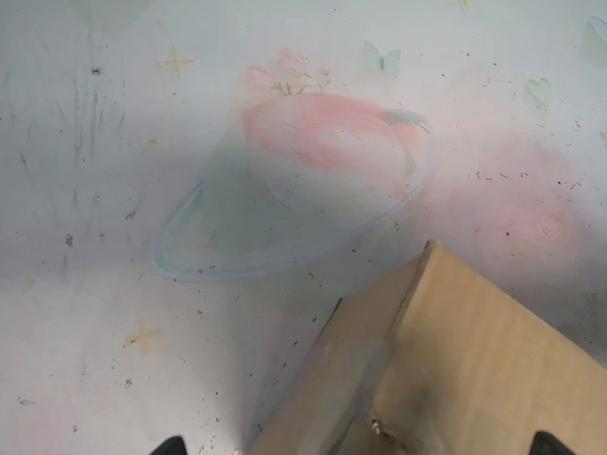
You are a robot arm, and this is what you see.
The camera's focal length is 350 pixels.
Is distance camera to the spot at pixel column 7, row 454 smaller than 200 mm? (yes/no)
no
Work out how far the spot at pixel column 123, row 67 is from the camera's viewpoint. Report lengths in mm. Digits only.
334
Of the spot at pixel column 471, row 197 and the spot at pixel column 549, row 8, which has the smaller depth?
spot at pixel column 471, row 197
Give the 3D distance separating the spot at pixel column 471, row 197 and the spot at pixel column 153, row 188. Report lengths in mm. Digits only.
288
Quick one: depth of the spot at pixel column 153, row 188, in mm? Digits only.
305
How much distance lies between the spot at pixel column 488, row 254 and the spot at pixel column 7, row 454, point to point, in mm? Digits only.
386
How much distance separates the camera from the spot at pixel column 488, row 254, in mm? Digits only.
318
